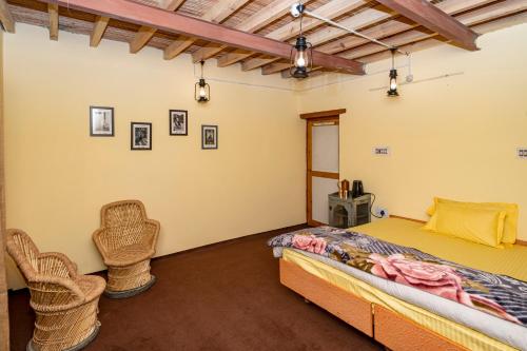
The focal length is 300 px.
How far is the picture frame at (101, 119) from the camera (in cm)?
347.5
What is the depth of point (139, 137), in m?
3.750
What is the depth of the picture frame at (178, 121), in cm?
403.9
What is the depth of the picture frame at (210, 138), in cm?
432.8
